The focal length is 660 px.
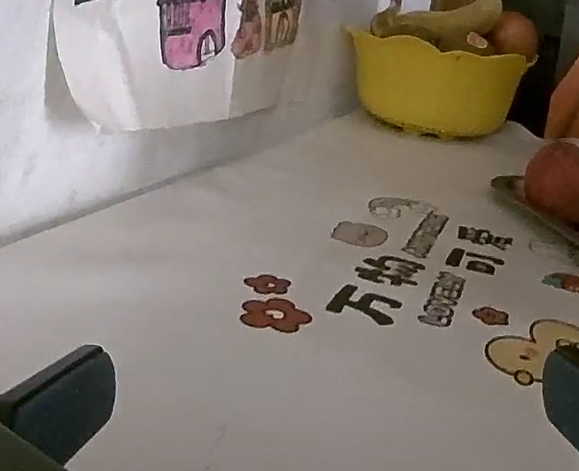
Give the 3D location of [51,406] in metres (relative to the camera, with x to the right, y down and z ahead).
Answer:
(-0.042, 0.031, 0.110)

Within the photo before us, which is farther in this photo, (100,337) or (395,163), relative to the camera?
(395,163)

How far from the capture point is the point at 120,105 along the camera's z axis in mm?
360

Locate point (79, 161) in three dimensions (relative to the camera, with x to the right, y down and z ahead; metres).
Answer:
(-0.123, -0.042, 0.374)

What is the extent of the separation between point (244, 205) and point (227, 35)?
13.5cm

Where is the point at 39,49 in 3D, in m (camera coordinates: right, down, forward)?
(-0.131, -0.095, 0.319)

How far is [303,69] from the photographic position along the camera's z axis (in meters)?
0.635

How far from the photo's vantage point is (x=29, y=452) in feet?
0.260

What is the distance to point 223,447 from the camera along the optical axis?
0.206m

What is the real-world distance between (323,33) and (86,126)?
1.202 ft

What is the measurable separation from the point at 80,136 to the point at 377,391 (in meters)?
0.228

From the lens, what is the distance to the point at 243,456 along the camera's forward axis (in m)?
0.202

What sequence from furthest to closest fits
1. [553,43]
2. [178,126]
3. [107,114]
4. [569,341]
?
[553,43]
[178,126]
[107,114]
[569,341]

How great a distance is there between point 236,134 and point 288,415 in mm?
352

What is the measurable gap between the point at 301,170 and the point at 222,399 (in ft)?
1.032

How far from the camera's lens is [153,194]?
1.396ft

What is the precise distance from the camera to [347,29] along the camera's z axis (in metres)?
0.730

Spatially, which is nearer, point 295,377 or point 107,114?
point 295,377

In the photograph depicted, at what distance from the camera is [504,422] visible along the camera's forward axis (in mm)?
231

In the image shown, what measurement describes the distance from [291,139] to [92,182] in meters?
0.266

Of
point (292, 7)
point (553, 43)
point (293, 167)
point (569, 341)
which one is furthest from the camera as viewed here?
point (553, 43)

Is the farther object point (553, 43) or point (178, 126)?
point (553, 43)

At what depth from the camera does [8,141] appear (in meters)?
0.317
